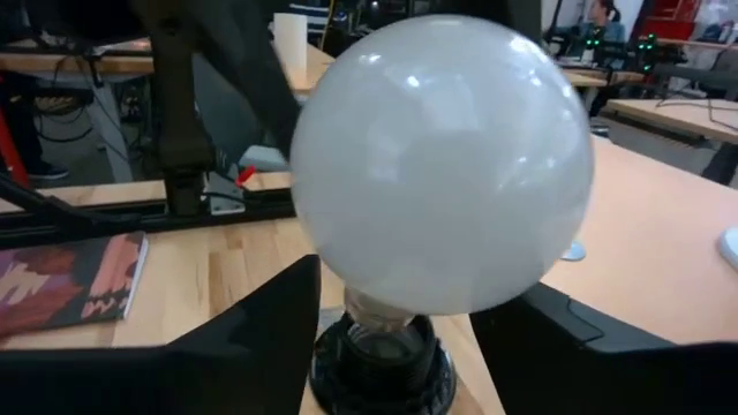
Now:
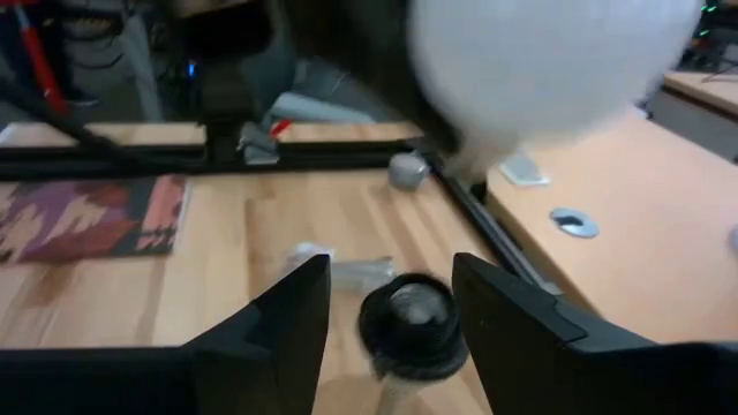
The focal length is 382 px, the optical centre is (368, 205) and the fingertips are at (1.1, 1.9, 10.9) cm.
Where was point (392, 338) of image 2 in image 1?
[357, 385]
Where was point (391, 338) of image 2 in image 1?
[355, 385]
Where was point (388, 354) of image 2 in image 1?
[349, 408]
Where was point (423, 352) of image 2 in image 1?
[401, 394]
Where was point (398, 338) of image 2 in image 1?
[365, 383]
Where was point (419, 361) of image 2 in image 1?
[399, 406]
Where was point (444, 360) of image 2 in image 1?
[432, 397]
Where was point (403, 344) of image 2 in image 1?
[371, 388]
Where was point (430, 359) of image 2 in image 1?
[413, 402]
